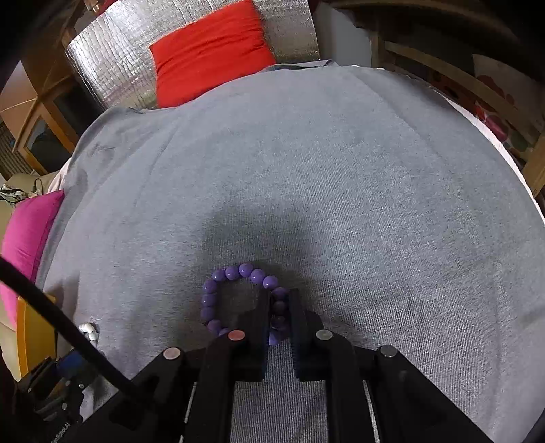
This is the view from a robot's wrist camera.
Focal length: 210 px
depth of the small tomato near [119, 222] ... Small tomato not found
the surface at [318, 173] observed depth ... 6.5 in
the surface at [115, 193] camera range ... 10.2 in
